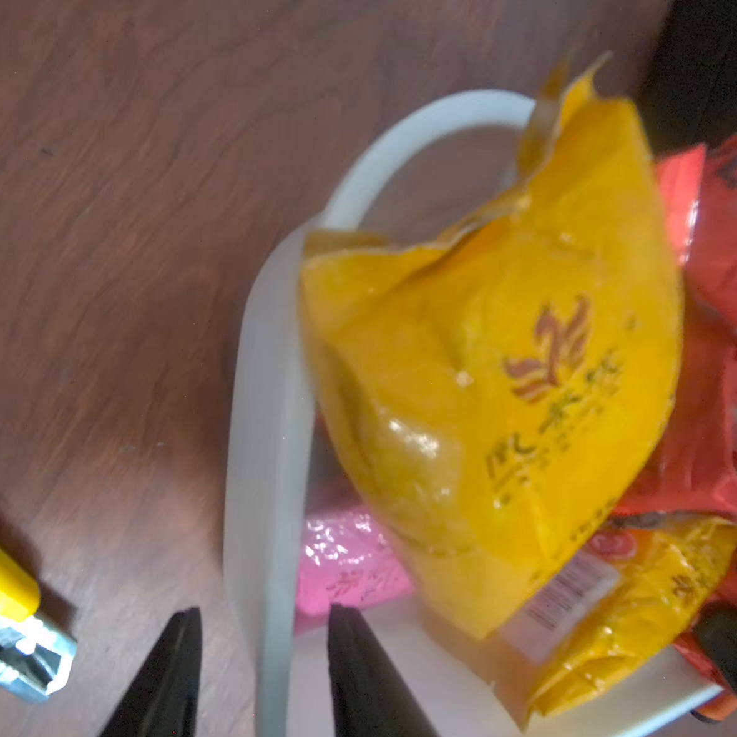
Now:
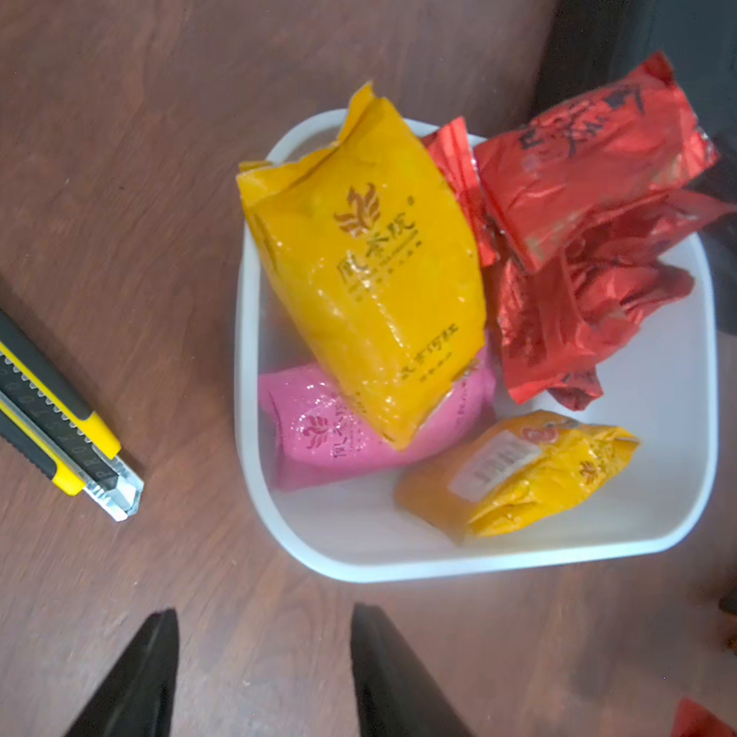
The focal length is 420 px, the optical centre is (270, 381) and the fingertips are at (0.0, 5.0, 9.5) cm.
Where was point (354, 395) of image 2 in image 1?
[441, 604]
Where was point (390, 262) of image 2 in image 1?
[571, 433]
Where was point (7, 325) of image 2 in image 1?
out of view
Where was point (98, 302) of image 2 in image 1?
[2, 357]
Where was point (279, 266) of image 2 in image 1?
[370, 447]
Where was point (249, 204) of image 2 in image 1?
[318, 322]
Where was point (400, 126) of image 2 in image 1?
[635, 165]
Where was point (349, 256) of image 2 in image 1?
[511, 434]
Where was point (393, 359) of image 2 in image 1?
[525, 566]
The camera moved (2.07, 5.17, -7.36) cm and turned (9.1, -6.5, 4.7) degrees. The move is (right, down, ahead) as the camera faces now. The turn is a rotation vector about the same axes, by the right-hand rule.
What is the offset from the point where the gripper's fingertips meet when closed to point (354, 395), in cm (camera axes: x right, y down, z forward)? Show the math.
In image 1: (441, 604)
Lens distortion: small
Without the rotation = (441, 604) rotated by (-9.1, 6.5, -4.7) degrees = (547, 696)
Disparity in y = 696 - 395 = 301 px
Pixels from centre = 696 - 381 = 315 px
Depth = (focal length × move down - pixels from centre × move ahead) / disparity = (420 × 5.17 - 315 × (-7.36)) / 301 = (2171.4 - (-2318.4)) / 301 = 4489.8 / 301 = 14.9 cm
Right of the camera = (x - centre x) × depth / focal length = (354 - 270) × 14.9 / 420 = 3.0 cm
Down from the camera = (y - centre y) × depth / focal length = (395 - 381) × 14.9 / 420 = 0.5 cm
Offset = (right, down, depth) - fingertips = (3.0, 0.5, 14.9) - (0.0, 5.0, 9.5) = (3.0, -4.5, 5.4) cm
Would the fingertips close on that exact spot? no
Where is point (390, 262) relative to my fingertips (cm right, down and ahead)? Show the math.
In image 1: (571, 433)
Lens distortion: small
Without the rotation = (571, 433) rotated by (-9.1, 6.5, -4.7) degrees = (668, 481)
Disparity in x = 668 - 390 = 278 px
Pixels from centre = 668 - 270 = 398 px
Depth = (focal length × move right - pixels from centre × move ahead) / disparity = (420 × 2.07 - 398 × (-7.36)) / 278 = (869.4 - (-2929.28)) / 278 = 3798.68 / 278 = 13.7 cm
Right of the camera ≈ 4.0 cm
Down from the camera ≈ -3.7 cm
Offset = (right, down, depth) - fingertips = (4.0, -3.7, 13.7) - (0.0, 5.0, 9.5) = (4.0, -8.7, 4.2) cm
Would the fingertips close on that exact spot? no
